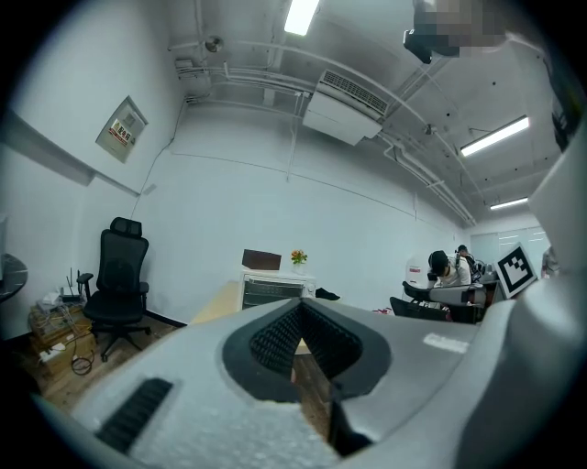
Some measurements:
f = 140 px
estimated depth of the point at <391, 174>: 7.2 ft.
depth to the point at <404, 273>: 6.8 ft.
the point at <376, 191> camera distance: 6.7 ft.
